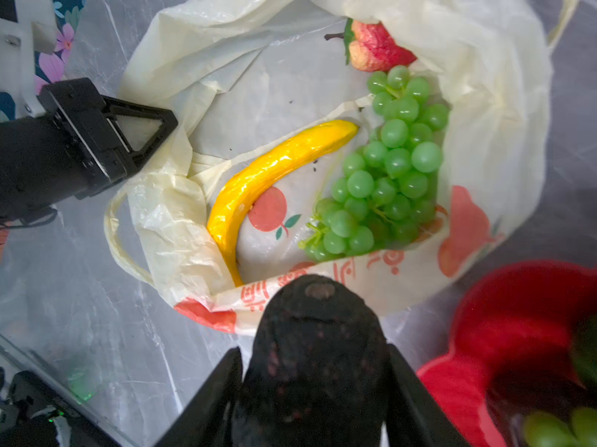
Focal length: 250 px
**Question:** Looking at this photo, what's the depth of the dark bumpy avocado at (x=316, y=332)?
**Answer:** That's 7.2 centimeters.

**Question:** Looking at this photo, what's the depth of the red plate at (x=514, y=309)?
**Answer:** That's 16.2 centimeters.

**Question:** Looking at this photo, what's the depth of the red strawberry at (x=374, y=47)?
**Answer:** That's 20.1 centimeters.

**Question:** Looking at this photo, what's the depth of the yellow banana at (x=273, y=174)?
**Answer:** That's 23.4 centimeters.

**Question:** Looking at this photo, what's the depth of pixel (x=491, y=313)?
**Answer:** That's 16.0 centimeters.

